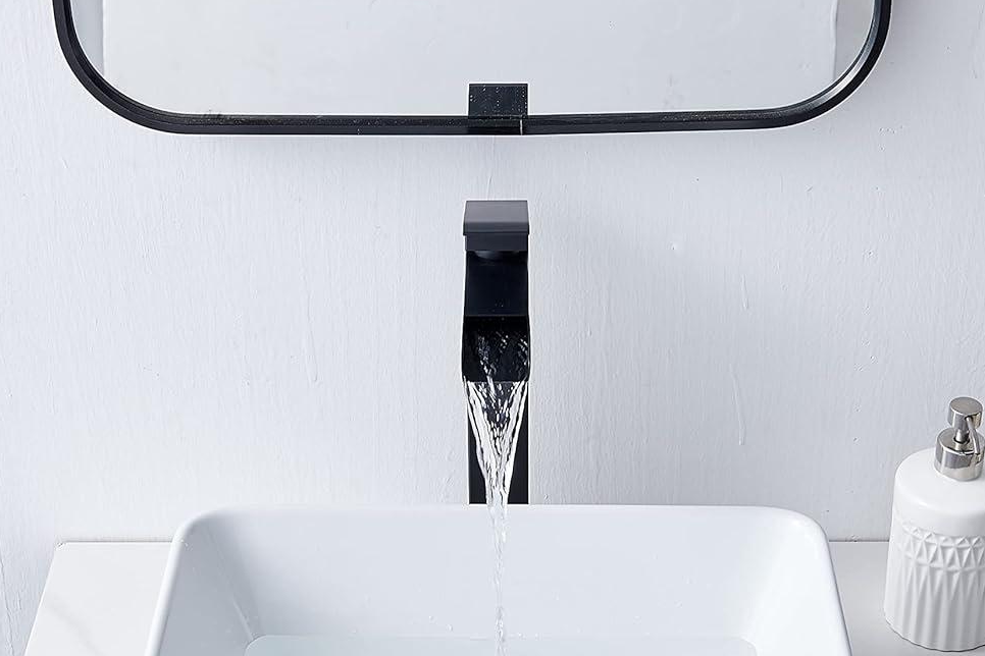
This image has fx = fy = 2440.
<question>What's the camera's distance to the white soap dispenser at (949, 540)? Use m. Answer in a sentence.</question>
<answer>The white soap dispenser at (949, 540) lies at roughly 1.639 meters from the camera.</answer>
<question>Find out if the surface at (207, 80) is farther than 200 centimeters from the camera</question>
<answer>No</answer>
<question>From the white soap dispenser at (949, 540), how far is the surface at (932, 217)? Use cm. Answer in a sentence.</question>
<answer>The 3D distance between the white soap dispenser at (949, 540) and the surface at (932, 217) comes to 22.1 centimeters.</answer>
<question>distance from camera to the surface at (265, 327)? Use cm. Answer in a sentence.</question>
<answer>The z-distance from the camera to the surface at (265, 327) is 167.6 centimeters.</answer>
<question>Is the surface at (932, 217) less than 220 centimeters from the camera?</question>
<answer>Yes</answer>
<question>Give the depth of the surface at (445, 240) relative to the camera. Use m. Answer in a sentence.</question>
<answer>The distance between the lens and the surface at (445, 240) is 1.652 meters.</answer>
